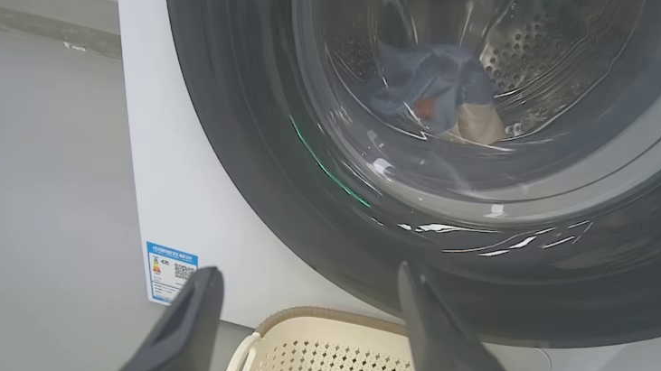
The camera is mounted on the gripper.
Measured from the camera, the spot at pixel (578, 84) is 384 mm away.
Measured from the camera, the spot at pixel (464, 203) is 403 mm away.
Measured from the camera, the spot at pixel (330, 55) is 390 mm away.
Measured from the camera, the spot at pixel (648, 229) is 340 mm away.
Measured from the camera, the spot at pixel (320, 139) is 386 mm away.
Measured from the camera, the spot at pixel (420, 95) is 443 mm away.
